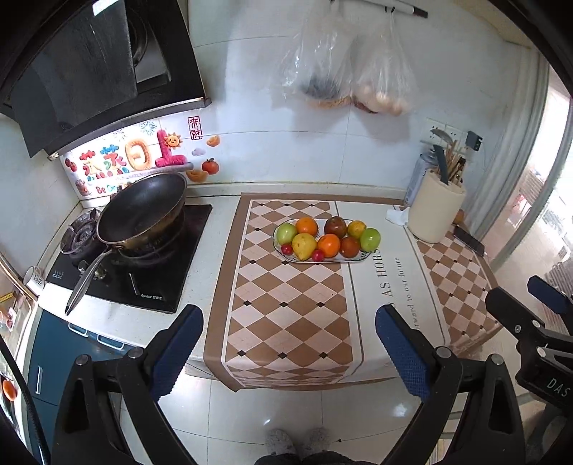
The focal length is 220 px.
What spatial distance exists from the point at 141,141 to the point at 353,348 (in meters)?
0.89

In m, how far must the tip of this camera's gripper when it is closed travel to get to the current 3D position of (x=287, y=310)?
0.36

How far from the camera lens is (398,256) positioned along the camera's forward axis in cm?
58.1

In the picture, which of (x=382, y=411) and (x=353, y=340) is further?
(x=382, y=411)

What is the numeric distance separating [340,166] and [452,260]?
49.2cm

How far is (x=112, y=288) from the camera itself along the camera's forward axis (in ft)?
1.57

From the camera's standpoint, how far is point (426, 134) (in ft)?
1.87

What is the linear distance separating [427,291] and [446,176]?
13.06 inches

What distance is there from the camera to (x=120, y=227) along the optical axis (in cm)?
52.8

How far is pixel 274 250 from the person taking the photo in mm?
591

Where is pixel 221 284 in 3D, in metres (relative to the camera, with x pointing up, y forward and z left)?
(-0.102, 0.516, 0.164)

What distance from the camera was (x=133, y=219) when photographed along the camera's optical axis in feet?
1.89

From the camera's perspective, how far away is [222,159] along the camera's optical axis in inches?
26.49

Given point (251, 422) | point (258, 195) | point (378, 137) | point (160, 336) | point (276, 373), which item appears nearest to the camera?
point (160, 336)

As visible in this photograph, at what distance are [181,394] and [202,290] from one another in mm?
915

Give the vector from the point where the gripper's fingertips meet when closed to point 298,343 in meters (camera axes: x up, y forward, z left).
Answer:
(-0.174, 0.291, -0.021)

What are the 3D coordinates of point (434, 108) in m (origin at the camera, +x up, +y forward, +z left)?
(0.433, 0.491, -0.471)

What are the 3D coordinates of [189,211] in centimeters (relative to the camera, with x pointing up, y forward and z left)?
(10.8, 70.0, 34.2)

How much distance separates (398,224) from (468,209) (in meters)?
0.42

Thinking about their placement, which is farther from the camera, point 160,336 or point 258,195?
point 258,195

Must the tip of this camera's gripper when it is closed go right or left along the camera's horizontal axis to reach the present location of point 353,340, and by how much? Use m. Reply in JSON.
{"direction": "right", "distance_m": 0.140}

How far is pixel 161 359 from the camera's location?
6.9 centimetres

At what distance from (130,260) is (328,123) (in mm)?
731

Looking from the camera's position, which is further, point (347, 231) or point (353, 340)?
point (347, 231)

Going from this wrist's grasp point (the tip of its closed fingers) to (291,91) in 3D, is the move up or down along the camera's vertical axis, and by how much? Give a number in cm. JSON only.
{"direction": "up", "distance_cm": 37.8}

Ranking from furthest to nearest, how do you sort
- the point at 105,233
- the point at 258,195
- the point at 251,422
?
the point at 251,422 → the point at 258,195 → the point at 105,233

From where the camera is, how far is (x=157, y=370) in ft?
0.21
